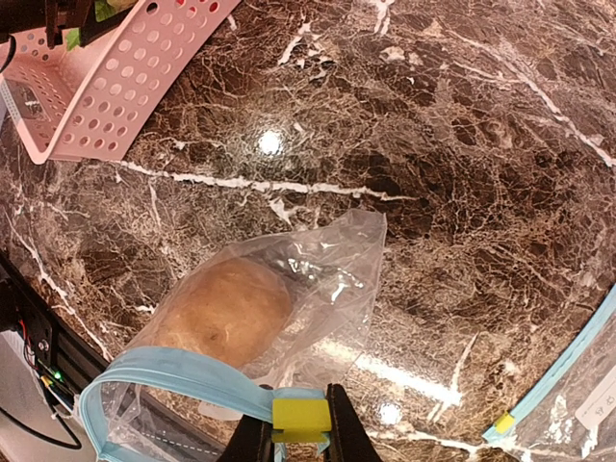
For point (220, 396) versus point (352, 368), the deeper object is point (352, 368).
From where the picture was taken, point (113, 295) is about 26.2 centimeters away.
The distance from the camera to point (410, 169) is 19.4 centimeters.
The z-distance from the camera to point (237, 97) is 22.3 centimeters.
Relative to the camera, point (250, 167) sits at a depth of 22.2 centimeters.
Point (68, 87) is at a depth of 27.1 centimeters.
Straight-line distance, point (113, 295) to point (352, 368): 21.4 centimeters.
